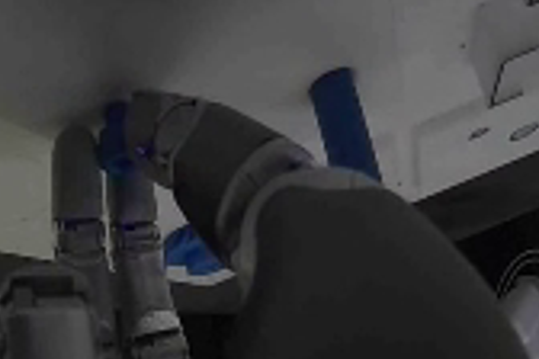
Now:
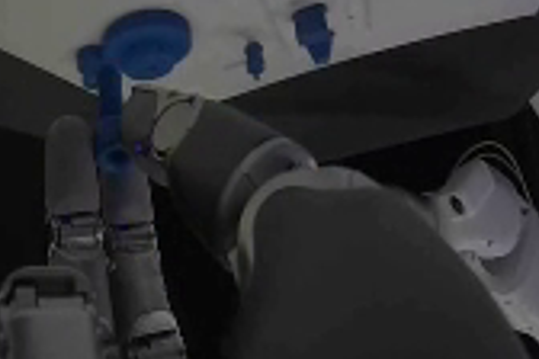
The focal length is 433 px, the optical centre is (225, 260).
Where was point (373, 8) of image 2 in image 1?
[422, 176]
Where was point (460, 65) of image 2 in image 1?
[501, 185]
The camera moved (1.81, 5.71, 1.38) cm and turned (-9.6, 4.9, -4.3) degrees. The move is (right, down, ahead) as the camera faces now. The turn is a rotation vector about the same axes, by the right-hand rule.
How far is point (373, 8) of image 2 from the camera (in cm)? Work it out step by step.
Same point in image 1: (422, 176)
Lens distortion: too large to triangulate
Estimated depth ≈ 28.3 cm
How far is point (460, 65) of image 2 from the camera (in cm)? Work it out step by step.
Same point in image 1: (501, 185)
Lens distortion: too large to triangulate
Estimated depth ≈ 42.4 cm
